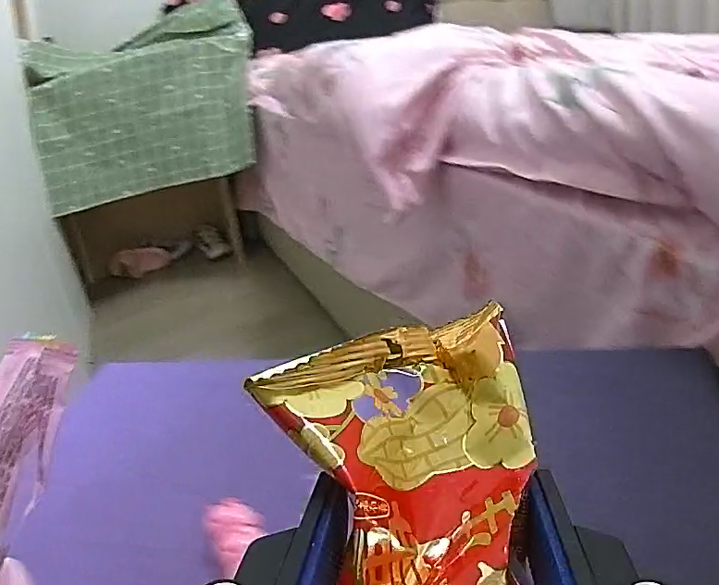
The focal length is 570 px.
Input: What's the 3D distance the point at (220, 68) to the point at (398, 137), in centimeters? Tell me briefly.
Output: Going straight from the point at (220, 68) to the point at (398, 137) covers 118.5 cm.
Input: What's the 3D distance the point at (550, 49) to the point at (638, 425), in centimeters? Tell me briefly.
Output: Going straight from the point at (550, 49) to the point at (638, 425) covers 71.0 cm.
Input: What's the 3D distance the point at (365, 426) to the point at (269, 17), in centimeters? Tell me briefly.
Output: Going straight from the point at (365, 426) to the point at (269, 17) covers 207.9 cm.
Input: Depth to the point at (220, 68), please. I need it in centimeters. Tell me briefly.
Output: From the viewpoint of this photo, the point at (220, 68) is 165.7 cm away.
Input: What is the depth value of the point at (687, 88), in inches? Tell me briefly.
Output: Relative to the camera, the point at (687, 88) sits at a depth of 15.1 in.
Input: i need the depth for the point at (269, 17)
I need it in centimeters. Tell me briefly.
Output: The depth of the point at (269, 17) is 188.7 cm.
